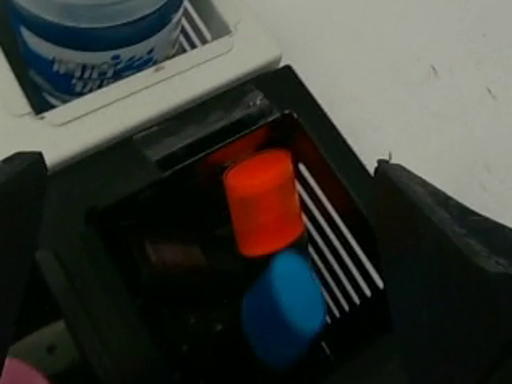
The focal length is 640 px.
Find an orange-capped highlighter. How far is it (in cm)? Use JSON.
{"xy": [260, 183], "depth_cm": 21.7}
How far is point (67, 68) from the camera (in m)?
0.216
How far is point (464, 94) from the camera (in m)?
0.384
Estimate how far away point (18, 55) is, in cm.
23.0
